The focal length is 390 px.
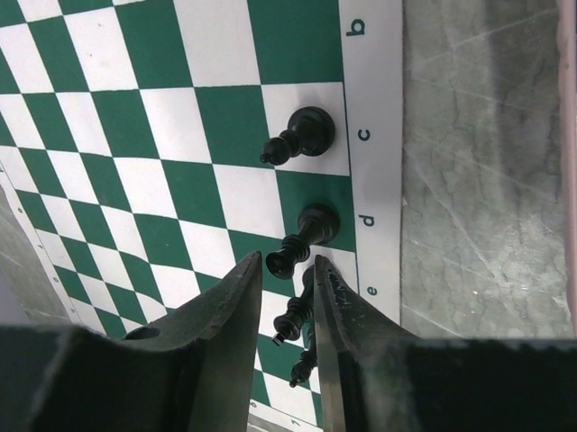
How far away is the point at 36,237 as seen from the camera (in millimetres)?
346

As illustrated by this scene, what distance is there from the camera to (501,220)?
13.6cm

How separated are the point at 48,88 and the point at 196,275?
14.2 cm

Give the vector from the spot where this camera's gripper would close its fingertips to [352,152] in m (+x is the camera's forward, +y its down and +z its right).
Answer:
(0.003, -0.043, 0.025)

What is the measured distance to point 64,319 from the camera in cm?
41.5

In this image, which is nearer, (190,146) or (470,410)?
(470,410)

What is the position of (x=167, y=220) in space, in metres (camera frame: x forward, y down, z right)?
(0.236, 0.003, -0.072)

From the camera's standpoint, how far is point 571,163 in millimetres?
76

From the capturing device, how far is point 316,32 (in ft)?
0.454

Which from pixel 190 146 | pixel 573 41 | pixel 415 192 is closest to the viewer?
pixel 573 41

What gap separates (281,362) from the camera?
0.246m

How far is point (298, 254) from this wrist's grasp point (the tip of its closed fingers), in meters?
0.006

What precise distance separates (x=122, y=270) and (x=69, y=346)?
28.2cm

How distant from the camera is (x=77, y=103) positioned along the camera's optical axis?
0.227 m

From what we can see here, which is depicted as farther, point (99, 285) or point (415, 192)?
point (99, 285)

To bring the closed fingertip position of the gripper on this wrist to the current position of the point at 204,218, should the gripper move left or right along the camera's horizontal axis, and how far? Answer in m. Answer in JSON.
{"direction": "left", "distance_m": 0.047}

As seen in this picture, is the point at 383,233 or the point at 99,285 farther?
the point at 99,285

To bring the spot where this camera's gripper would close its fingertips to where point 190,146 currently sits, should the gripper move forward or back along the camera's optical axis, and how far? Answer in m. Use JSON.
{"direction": "forward", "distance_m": 0.047}

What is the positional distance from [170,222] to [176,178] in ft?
0.110

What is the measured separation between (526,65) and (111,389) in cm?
12.9

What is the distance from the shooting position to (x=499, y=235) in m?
0.139

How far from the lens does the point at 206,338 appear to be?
0.072m

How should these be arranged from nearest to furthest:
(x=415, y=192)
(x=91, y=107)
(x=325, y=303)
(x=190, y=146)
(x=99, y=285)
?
(x=325, y=303)
(x=415, y=192)
(x=190, y=146)
(x=91, y=107)
(x=99, y=285)

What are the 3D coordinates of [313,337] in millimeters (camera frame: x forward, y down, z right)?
(205, 64, 13)

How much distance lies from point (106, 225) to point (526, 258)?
25.4 centimetres

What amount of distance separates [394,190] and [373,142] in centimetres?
2.1

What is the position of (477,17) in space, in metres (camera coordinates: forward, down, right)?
(0.112, -0.059, 0.056)
